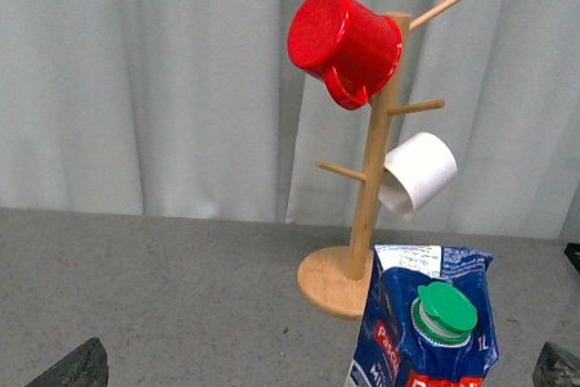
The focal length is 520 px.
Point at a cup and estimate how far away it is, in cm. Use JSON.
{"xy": [345, 44], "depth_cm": 38.5}
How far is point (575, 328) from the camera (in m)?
0.557
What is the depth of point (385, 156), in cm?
50.4
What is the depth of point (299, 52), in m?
0.408
